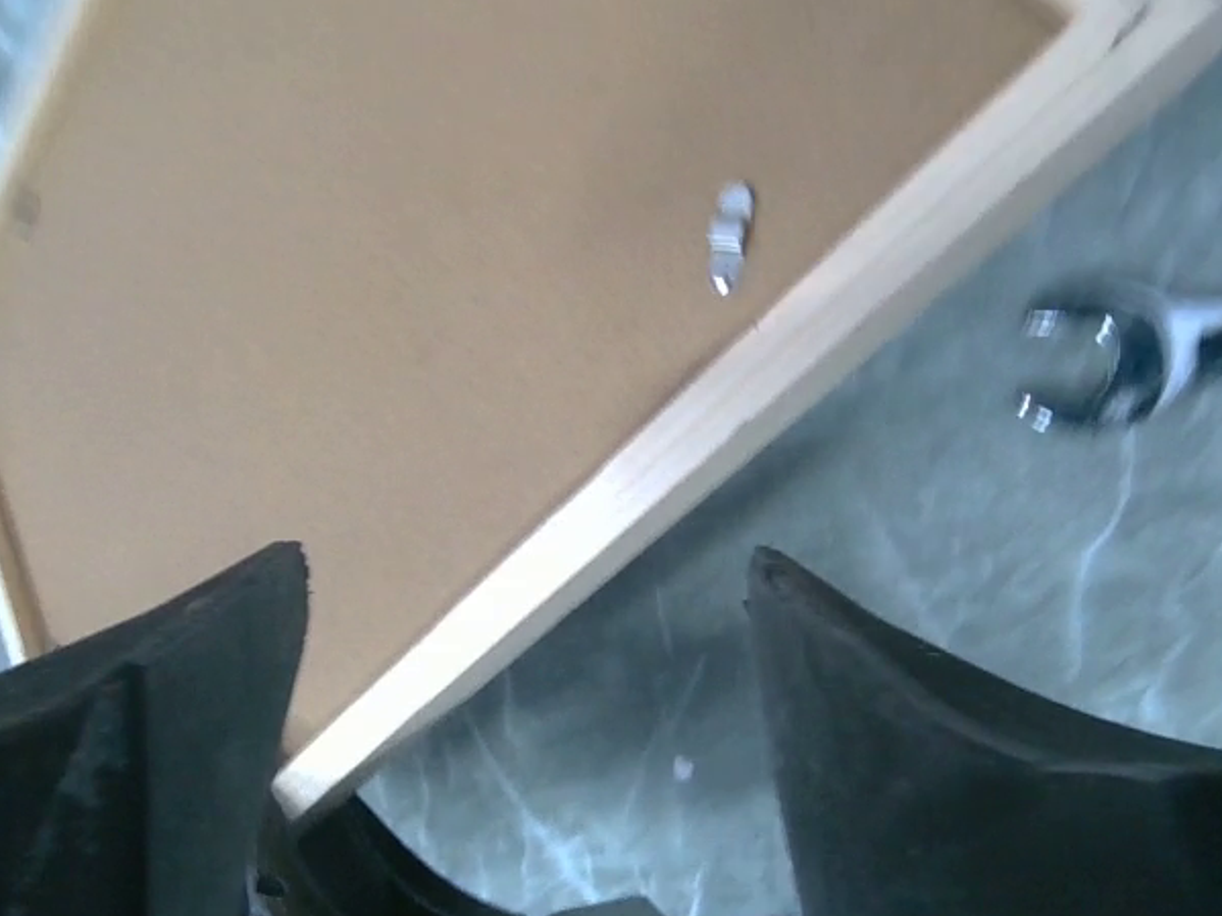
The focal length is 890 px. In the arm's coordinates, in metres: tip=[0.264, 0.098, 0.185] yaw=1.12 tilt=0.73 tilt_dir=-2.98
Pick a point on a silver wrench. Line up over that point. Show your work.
Silver wrench: at (1176, 335)
Spot straight below the gripper: (787, 374)
Error right in the image ≈ 0.108 m
Error up in the image ≈ 0.021 m
Image right, in the arm's axes = (cos(yaw), sin(yaw)) = (cos(1.12), sin(1.12)) = (0.436, 0.900)
Image up, in the arm's axes = (-sin(yaw), cos(yaw)) = (-0.900, 0.436)
Move = error right × image right + error up × image up = 0.108 × (0.436, 0.900) + 0.021 × (-0.900, 0.436) = (0.028, 0.106) m
New position = tip + move = (0.264, 0.098) + (0.028, 0.106) = (0.292, 0.204) m
Length of the move = √(0.028² + 0.106²) = 0.110 m
Already lined up (within 0.02 m)? 0.110 ≥ 0.02, so no
